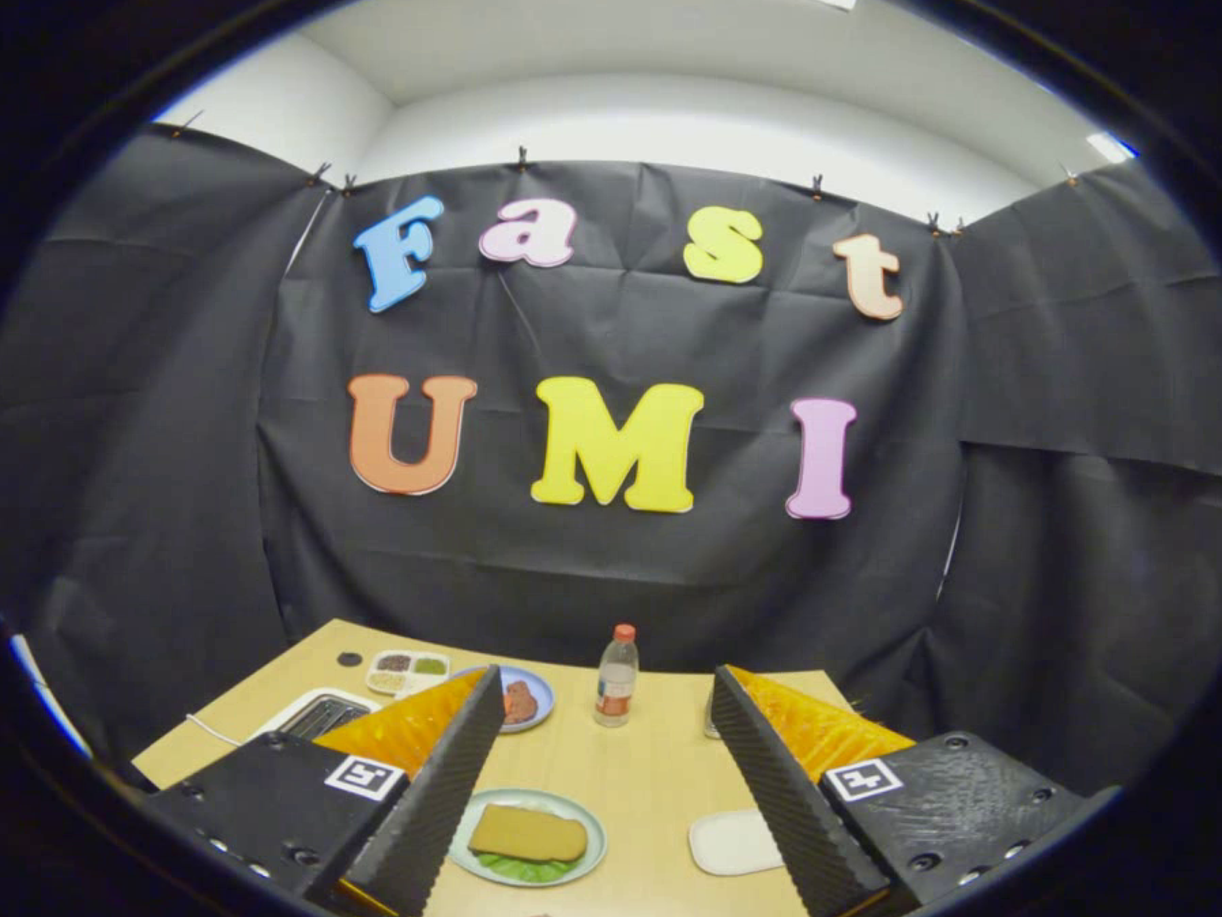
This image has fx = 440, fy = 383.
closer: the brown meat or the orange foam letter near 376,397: brown meat
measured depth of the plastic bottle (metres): 0.631
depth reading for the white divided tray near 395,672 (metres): 0.688
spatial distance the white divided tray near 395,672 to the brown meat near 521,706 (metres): 0.264
